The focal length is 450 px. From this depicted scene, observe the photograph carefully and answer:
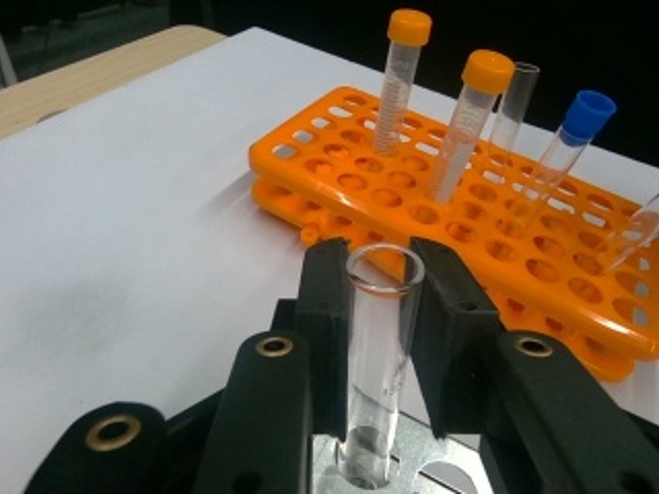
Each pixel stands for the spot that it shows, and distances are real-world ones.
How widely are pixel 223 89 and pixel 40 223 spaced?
0.669 feet

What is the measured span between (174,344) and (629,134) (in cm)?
113.0

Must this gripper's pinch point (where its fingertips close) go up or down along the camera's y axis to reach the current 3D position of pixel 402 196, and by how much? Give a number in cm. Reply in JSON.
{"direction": "up", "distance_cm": 3.6}

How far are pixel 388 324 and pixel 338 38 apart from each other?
1.219m

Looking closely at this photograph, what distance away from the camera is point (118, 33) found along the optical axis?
77.40 inches

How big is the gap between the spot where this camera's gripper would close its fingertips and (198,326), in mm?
146

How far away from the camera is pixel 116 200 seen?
28.7cm

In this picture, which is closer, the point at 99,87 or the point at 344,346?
the point at 344,346

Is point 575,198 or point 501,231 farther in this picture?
point 575,198

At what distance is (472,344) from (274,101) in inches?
14.36

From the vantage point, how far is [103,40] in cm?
190.4

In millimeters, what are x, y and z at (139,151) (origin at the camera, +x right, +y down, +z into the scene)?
(-138, -70, 325)

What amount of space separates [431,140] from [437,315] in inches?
9.49

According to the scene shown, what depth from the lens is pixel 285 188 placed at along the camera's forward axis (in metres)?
0.263

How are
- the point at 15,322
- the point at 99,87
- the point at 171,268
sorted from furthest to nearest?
the point at 99,87 > the point at 171,268 > the point at 15,322

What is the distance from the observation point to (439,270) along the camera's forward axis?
0.295ft

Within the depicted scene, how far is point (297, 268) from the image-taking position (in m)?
0.269

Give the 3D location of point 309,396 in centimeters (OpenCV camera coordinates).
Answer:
(-0.3, 2.0, 6.1)

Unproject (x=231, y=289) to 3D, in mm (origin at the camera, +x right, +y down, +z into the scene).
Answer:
(-55, 24, 251)

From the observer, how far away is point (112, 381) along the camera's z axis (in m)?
0.204

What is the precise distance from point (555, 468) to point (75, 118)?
0.387m

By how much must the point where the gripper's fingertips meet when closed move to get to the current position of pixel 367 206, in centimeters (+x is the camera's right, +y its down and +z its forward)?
(0.9, -2.9, 12.9)

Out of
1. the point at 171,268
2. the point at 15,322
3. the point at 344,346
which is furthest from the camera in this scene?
the point at 171,268

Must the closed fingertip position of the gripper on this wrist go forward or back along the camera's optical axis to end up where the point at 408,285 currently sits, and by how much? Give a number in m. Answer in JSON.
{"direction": "back", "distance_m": 0.032}

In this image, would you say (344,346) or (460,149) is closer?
(344,346)

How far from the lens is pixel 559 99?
102.0 centimetres

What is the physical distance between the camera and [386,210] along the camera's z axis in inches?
9.49
